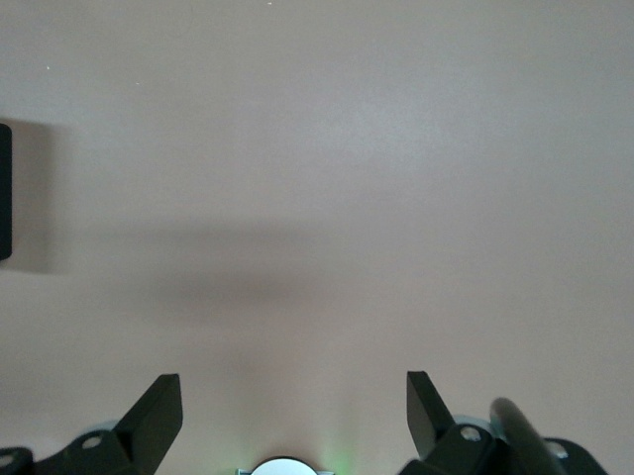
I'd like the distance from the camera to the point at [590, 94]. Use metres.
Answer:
0.614 metres
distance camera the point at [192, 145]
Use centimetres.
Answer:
62.7 centimetres
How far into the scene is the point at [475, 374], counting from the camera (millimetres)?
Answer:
696 millimetres
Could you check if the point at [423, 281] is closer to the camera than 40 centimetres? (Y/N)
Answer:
N
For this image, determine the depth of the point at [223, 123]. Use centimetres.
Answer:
62.1 centimetres
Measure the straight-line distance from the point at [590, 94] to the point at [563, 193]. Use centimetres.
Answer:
16.2 centimetres
